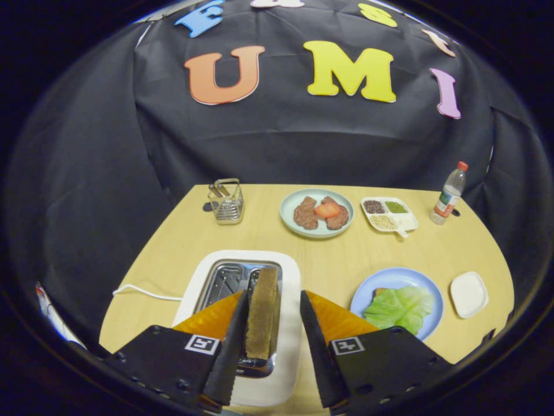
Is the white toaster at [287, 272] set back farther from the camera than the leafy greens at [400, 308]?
No
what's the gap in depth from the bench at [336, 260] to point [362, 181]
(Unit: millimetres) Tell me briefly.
366 mm more distance.
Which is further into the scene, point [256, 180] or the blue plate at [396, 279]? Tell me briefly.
Point [256, 180].
